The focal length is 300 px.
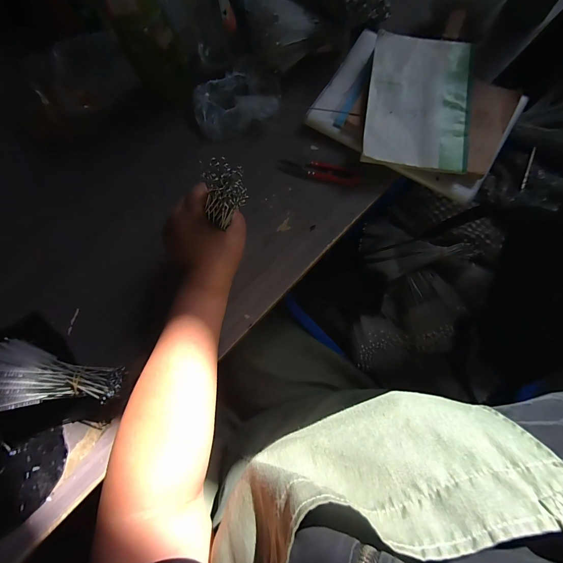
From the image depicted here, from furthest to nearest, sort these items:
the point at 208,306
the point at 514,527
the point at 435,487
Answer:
the point at 208,306 → the point at 435,487 → the point at 514,527

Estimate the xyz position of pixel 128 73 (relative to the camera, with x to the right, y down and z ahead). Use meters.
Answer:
(-0.223, -0.303, 0.430)

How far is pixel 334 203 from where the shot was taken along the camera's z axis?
41.9 cm

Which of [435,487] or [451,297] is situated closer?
[435,487]

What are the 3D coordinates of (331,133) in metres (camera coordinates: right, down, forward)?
(0.073, -0.215, 0.432)

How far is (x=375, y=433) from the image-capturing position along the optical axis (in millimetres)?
214

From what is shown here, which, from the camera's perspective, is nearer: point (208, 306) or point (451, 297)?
point (208, 306)

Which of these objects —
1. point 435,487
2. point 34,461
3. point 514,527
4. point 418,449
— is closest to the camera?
point 514,527

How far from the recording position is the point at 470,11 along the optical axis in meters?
0.410

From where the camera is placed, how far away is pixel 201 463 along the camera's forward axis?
0.888ft

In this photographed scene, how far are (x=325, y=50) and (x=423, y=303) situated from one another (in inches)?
16.62

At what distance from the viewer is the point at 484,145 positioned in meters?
0.395

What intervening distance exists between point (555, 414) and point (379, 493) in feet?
0.407

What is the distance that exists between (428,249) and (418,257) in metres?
0.022

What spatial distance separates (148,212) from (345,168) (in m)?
0.303

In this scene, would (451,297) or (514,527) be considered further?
(451,297)

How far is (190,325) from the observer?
28.4cm

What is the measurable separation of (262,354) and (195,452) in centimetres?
23.9

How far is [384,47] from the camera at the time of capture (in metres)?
0.417

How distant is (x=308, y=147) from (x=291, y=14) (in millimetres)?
166

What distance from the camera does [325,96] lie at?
43.7 centimetres

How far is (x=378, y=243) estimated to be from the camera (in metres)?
0.534

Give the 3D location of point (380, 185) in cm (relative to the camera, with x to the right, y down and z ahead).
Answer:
(14.1, -13.7, 42.2)
